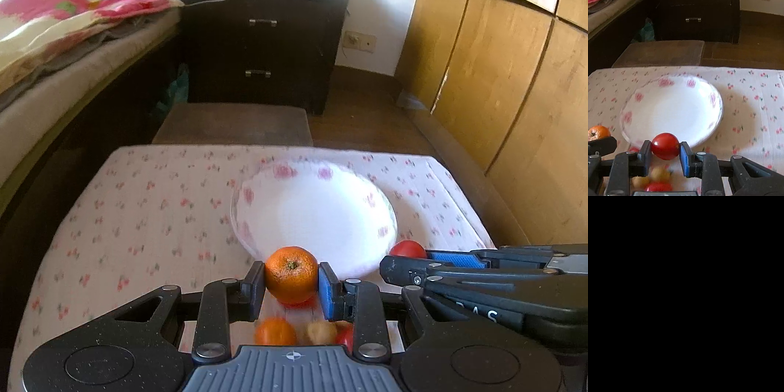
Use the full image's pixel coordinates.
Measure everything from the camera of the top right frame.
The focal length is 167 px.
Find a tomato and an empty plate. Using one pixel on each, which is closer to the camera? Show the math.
Tomato: at (666, 146), depth ≈ 13.2 cm
Empty plate: at (705, 90), depth ≈ 31.5 cm
Compare the depths: 13.2 < 31.5
Closer to the camera: tomato
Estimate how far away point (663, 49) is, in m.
0.509
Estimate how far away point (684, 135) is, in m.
0.273
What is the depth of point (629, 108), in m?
0.317
